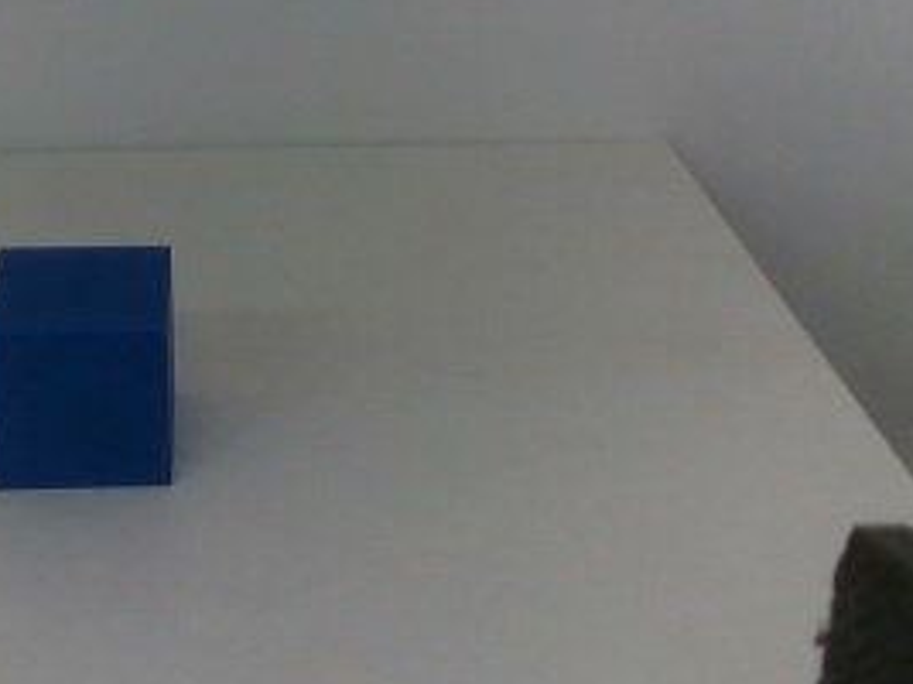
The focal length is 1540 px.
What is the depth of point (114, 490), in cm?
42.7
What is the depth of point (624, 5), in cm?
64.4
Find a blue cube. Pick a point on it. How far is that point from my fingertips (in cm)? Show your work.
Where the fingertips would meet: at (356, 637), depth ≈ 11.9 cm
Blue cube: at (73, 319), depth ≈ 40.9 cm
Ahead = object depth - fingertip depth = 40.9 - 11.9 = 29.0 cm
Right of the fingertips ≈ -5.7 cm
Down from the fingertips ≈ -0.6 cm
Straight-line distance = √(ahead² + right² + down²) = √(29.0² + (-5.7)² + (-0.6)²) = 29.6 cm
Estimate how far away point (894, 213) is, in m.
0.689
